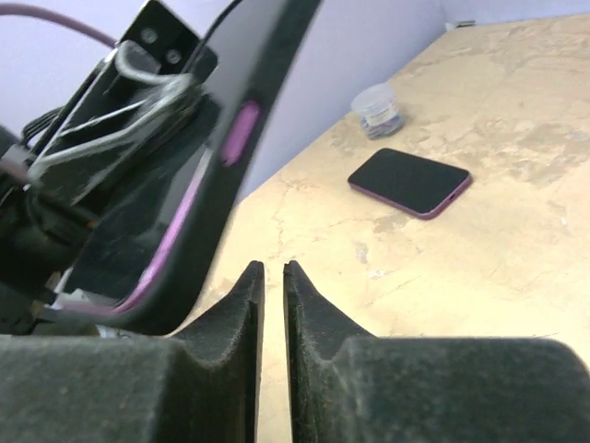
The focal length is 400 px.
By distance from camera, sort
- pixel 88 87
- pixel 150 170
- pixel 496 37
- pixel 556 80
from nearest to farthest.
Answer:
pixel 150 170 → pixel 88 87 → pixel 556 80 → pixel 496 37

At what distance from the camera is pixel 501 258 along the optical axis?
13.02 inches

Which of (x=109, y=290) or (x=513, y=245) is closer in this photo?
(x=109, y=290)

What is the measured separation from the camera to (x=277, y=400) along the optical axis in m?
0.342

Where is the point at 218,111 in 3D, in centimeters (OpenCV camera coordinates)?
(-2.1, -3.0, 11.0)

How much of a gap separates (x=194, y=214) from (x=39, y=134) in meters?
0.179

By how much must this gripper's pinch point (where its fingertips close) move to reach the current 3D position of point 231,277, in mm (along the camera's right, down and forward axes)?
(-11, -1, -28)

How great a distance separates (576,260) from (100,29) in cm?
59.0

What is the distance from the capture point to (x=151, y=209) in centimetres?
10.9

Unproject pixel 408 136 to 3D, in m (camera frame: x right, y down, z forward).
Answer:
(0.150, -0.112, 0.537)

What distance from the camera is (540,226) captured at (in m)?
0.334

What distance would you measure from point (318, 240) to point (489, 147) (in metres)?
0.211

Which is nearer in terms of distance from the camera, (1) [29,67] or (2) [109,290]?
(2) [109,290]

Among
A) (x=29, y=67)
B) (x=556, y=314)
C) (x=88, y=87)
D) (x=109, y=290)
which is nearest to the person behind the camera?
(x=109, y=290)

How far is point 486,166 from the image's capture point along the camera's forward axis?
420 mm

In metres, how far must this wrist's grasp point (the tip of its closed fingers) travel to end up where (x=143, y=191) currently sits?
0.054

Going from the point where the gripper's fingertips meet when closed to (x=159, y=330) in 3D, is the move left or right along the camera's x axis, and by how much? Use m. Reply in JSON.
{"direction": "left", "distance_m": 0.021}

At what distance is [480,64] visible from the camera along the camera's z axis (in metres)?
0.577

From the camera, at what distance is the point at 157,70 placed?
212 millimetres

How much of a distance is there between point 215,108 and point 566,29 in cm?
59.6

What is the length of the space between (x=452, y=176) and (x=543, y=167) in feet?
0.263

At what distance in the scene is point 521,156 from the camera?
1.325 ft

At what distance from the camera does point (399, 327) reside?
0.334m

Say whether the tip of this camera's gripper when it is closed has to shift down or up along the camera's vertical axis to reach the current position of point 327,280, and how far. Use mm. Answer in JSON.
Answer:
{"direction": "down", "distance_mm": 43}

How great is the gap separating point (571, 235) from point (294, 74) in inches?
18.78

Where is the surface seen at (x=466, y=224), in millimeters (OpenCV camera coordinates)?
(158, 3, 375)
